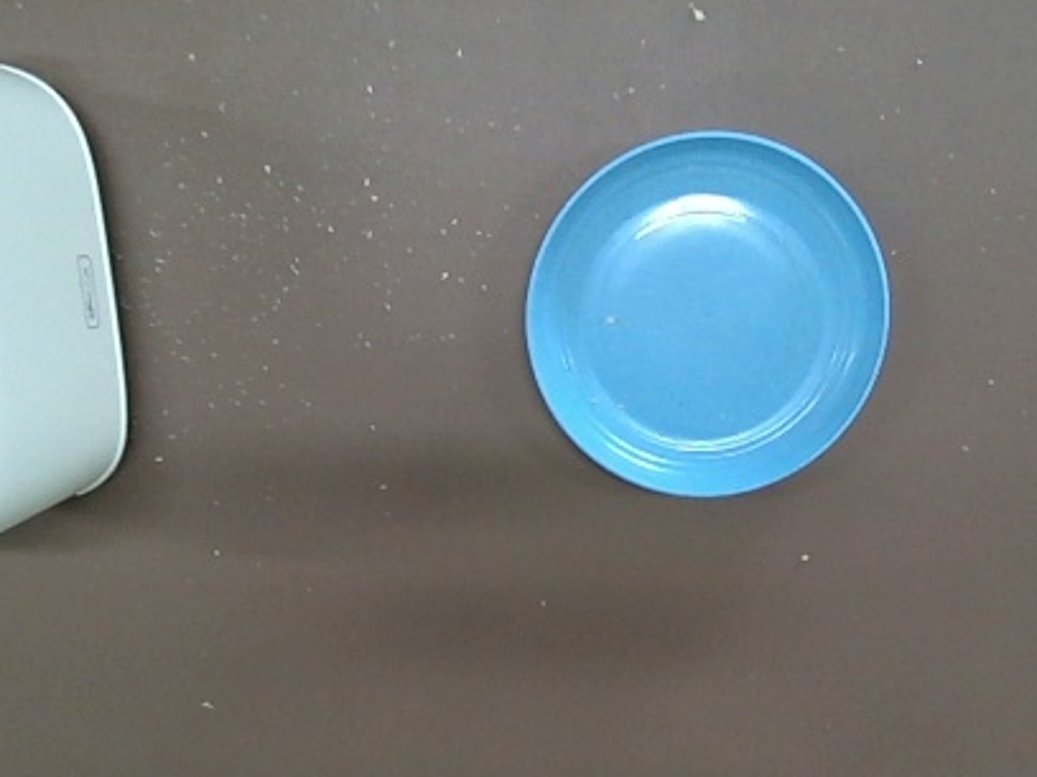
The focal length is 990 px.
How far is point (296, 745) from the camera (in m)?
0.62
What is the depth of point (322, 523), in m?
0.59
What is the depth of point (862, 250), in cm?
53.2
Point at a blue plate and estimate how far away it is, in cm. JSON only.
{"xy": [709, 281], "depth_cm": 54.8}
